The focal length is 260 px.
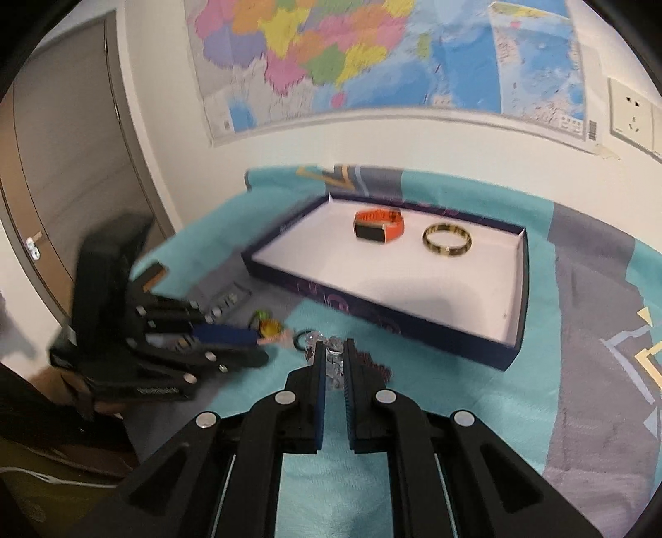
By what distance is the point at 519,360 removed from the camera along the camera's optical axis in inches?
6.16

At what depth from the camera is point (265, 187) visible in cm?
58.8

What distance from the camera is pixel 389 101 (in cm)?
32.0

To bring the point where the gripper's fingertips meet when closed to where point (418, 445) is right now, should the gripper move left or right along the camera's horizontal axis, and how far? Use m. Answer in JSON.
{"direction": "right", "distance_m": 0.022}

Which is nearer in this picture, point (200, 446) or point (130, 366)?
point (200, 446)

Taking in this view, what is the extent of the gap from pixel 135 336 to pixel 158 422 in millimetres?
96

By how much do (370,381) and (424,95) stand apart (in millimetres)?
395

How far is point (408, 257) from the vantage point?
10.82 inches

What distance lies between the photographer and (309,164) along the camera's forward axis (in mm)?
503

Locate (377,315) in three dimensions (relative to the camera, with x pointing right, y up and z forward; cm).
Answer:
(3.7, -2.4, 20.3)

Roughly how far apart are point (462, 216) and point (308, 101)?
0.363 m

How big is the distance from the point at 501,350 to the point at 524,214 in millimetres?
261

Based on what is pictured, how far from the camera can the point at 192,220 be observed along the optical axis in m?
1.152

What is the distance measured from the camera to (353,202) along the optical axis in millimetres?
372

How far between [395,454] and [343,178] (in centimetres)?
46.8

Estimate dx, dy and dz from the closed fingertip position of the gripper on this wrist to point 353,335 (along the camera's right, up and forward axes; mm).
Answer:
(17, -6, 84)

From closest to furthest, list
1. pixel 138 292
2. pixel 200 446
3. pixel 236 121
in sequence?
pixel 200 446
pixel 138 292
pixel 236 121

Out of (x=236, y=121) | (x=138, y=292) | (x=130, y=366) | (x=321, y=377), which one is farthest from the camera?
(x=236, y=121)

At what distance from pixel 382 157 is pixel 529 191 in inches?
10.09

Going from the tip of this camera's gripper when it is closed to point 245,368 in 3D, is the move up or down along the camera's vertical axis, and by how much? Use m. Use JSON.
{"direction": "down", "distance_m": 0.035}

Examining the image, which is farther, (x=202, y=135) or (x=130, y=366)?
(x=202, y=135)

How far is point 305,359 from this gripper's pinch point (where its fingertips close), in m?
0.082

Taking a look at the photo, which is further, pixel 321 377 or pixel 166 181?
pixel 166 181

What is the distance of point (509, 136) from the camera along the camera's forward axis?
0.804 feet

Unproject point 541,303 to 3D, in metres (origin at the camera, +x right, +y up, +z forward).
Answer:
(0.208, -0.017, 0.188)

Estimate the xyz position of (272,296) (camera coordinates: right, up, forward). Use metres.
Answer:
(-0.066, -0.011, 0.271)

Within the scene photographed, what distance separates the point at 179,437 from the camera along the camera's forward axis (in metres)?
0.055
